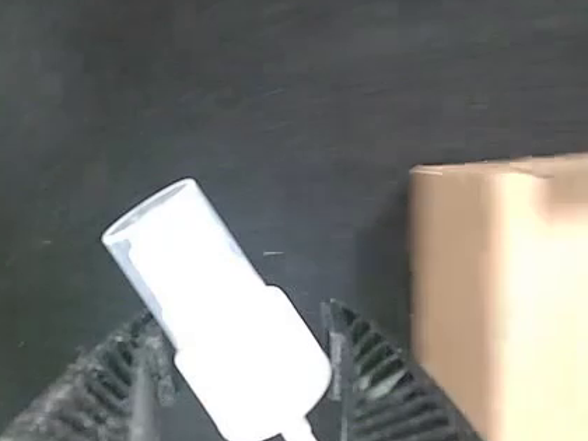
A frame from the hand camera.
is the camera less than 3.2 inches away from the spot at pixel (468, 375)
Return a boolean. False
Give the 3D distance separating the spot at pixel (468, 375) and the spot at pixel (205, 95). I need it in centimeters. Roughly 11.0 centimeters
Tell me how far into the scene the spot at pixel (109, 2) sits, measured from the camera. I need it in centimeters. Roughly 18.0 centimeters
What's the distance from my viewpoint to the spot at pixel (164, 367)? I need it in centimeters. Roughly 12.0 centimeters
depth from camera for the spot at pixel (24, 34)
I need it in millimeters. Roughly 175 millimeters
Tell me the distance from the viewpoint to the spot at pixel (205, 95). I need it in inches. Roughly 7.5 inches
